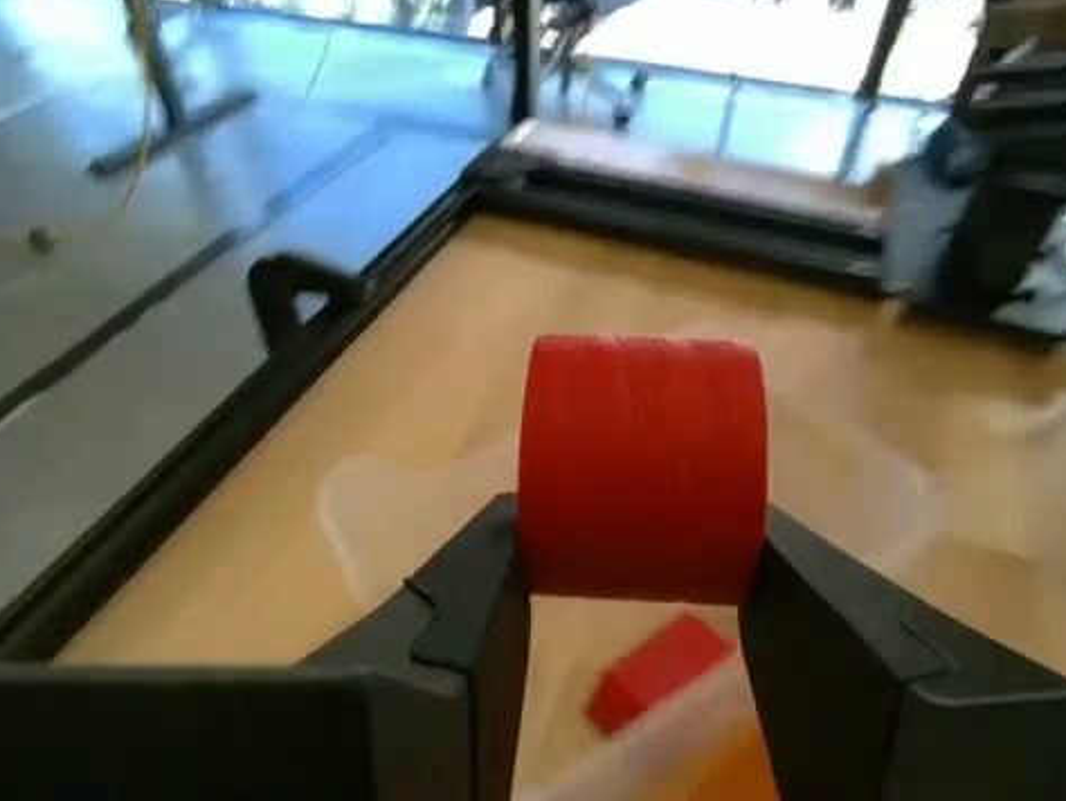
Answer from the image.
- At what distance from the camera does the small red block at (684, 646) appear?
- Approximately 0.278 m.
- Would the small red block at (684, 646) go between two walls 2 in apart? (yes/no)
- yes
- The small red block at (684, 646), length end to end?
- Around 0.057 m, longest side.
